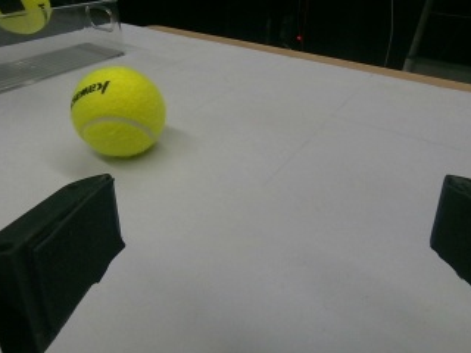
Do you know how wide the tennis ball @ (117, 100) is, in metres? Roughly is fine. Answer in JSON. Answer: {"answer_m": 0.06}
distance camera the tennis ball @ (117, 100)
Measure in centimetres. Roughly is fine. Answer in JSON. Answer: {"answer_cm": 21}
